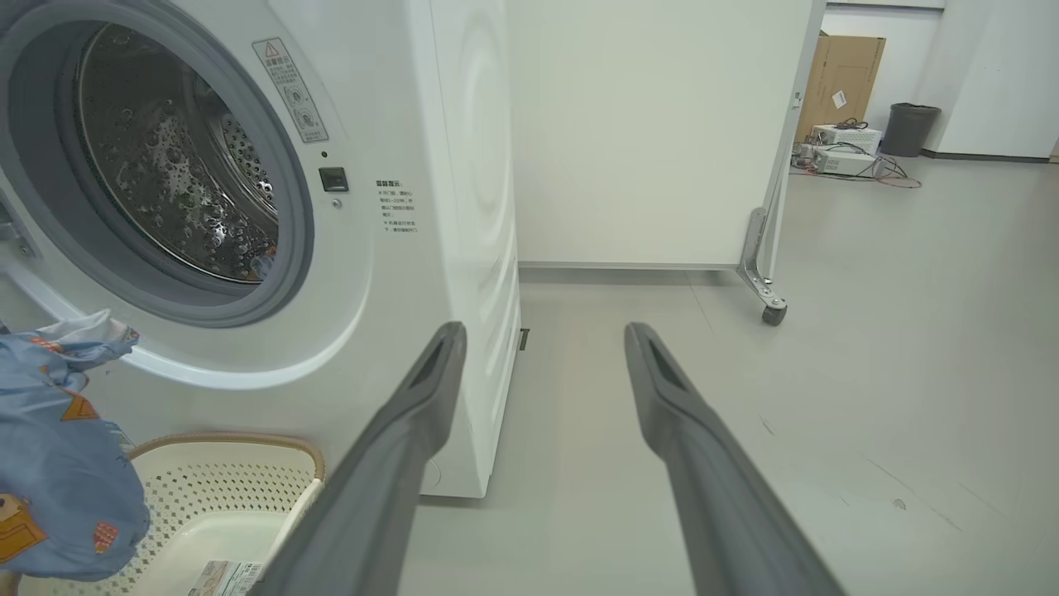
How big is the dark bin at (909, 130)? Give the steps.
Physical size ≈ 26.4 cm
Endpoints: (903, 155), (916, 105)
Size in the image = √((916 − 903)² + (155 − 105)²) = 52 px
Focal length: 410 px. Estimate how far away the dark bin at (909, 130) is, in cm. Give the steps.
Distance from the camera = focal length × physical size ÷ size in the image = 410 × 26.4 ÷ 52 = 208.2 cm
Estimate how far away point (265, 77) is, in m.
0.315
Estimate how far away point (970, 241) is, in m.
1.337
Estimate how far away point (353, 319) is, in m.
0.419
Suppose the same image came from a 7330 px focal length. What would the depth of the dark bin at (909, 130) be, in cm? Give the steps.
Distance from the camera = focal length × physical size ÷ size in the image = 7330 × 26.4 ÷ 52 = 3721.4 cm
